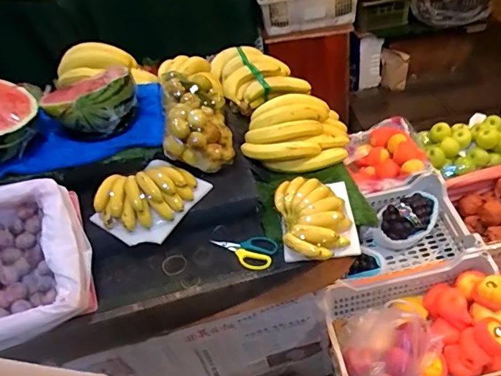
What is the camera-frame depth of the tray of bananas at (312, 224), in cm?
88.7
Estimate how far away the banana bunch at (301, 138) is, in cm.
101.7
